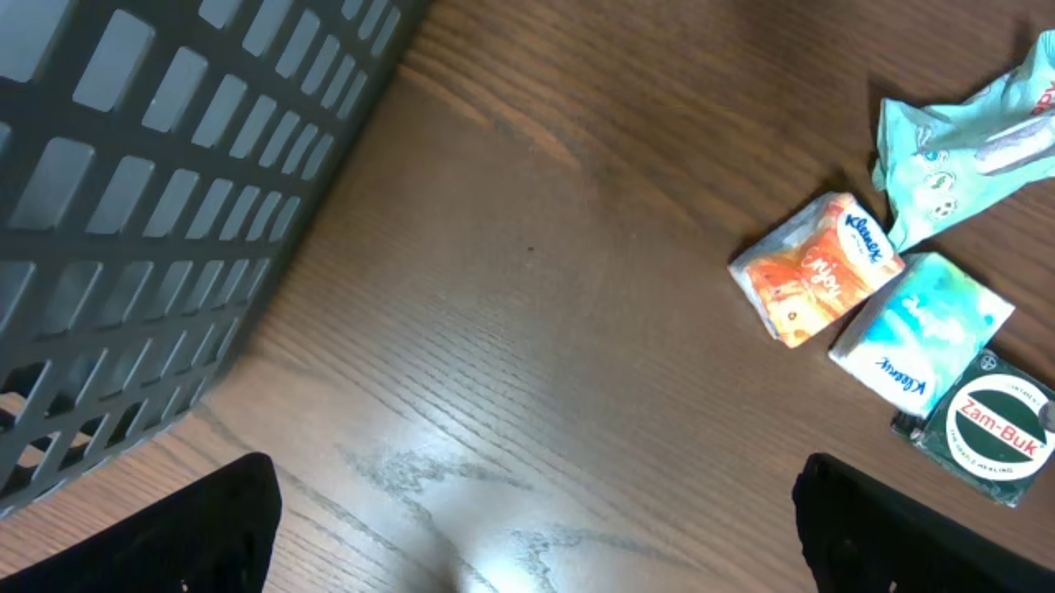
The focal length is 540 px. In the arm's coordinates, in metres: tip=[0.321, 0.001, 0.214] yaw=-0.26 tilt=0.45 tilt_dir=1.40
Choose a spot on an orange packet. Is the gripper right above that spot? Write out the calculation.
Orange packet: at (821, 262)
Where the gripper would land: (546, 354)
Error right in the picture ≈ 0.141 m
Error up in the picture ≈ 0.052 m
Picture right, in the arm's axes = (cos(yaw), sin(yaw)) = (cos(-0.26), sin(-0.26)) = (0.966, -0.257)
Picture up, in the arm's axes = (-sin(yaw), cos(yaw)) = (0.257, 0.966)
Move = error right × picture right + error up × picture up = 0.141 × (0.966, -0.257) + 0.052 × (0.257, 0.966) = (0.150, 0.014) m
New position = tip + move = (0.321, 0.001) + (0.150, 0.014) = (0.471, 0.015) m
Distance to move = √(0.150² + 0.014²) = 0.151 m
Lined up (within 0.02 m)? 0.151 ≥ 0.02, so no
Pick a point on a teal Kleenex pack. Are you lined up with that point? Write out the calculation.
Teal Kleenex pack: at (925, 326)
Where the gripper would land: (546, 354)
Error right in the picture ≈ 0.195 m
Error up in the picture ≈ 0.020 m
Picture right, in the arm's axes = (cos(yaw), sin(yaw)) = (cos(-0.26), sin(-0.26)) = (0.966, -0.257)
Picture up, in the arm's axes = (-sin(yaw), cos(yaw)) = (0.257, 0.966)
Move = error right × picture right + error up × picture up = 0.195 × (0.966, -0.257) + 0.020 × (0.257, 0.966) = (0.194, -0.031) m
New position = tip + move = (0.321, 0.001) + (0.194, -0.031) = (0.515, -0.030) m
Distance to move = √(0.194² + (-0.031)²) = 0.196 m
Lined up (within 0.02 m)? 0.196 ≥ 0.02, so no
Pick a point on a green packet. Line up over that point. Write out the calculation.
Green packet: at (986, 434)
Where the gripper would land: (546, 354)
Error right in the picture ≈ 0.231 m
Error up in the picture ≈ -0.036 m
Picture right, in the arm's axes = (cos(yaw), sin(yaw)) = (cos(-0.26), sin(-0.26)) = (0.966, -0.257)
Picture up, in the arm's axes = (-sin(yaw), cos(yaw)) = (0.257, 0.966)
Move = error right × picture right + error up × picture up = 0.231 × (0.966, -0.257) + (-0.036) × (0.257, 0.966) = (0.214, -0.094) m
New position = tip + move = (0.321, 0.001) + (0.214, -0.094) = (0.535, -0.093) m
Distance to move = √(0.214² + (-0.094)²) = 0.234 m
Lined up before moving (within 0.02 m)? 0.234 ≥ 0.02, so no
